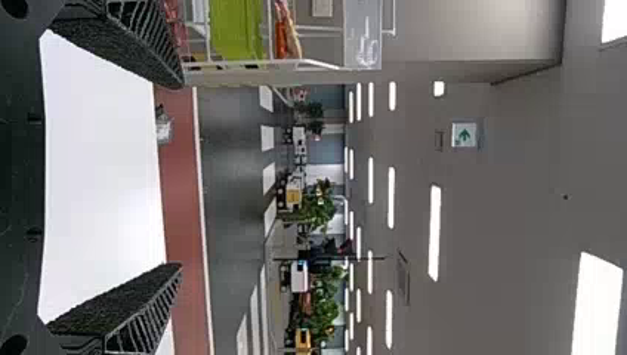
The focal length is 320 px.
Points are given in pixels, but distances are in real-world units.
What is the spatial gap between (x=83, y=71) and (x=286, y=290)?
835.2cm

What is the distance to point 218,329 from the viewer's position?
351.4 cm

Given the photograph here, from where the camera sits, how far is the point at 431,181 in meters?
4.582

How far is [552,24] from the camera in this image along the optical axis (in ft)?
6.748

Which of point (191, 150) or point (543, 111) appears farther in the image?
point (191, 150)

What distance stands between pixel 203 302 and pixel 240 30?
271.4cm

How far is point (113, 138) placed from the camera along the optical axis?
0.463 m

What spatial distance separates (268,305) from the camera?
20.825 ft

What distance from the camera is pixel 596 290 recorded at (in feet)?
6.129

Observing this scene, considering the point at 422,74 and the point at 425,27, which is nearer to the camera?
the point at 425,27

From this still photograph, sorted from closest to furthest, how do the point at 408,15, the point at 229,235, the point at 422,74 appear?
the point at 408,15, the point at 422,74, the point at 229,235

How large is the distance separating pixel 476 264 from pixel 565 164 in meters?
1.598

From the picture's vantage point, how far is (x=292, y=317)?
31.809 feet

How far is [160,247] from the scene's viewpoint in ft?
1.962

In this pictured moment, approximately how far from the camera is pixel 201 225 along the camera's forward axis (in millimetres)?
3178

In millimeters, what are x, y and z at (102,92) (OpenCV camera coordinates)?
(-294, -117, 443)

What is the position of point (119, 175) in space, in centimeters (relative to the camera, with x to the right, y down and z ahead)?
(-29.2, -0.1, 47.7)

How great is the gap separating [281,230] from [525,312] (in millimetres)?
6567

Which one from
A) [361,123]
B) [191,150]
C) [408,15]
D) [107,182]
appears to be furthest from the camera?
[361,123]

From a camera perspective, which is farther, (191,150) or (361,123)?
(361,123)

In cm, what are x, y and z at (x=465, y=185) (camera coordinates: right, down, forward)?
(169.0, 10.6, 356.3)

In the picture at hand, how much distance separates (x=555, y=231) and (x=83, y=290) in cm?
269.8

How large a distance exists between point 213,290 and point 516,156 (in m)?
3.218
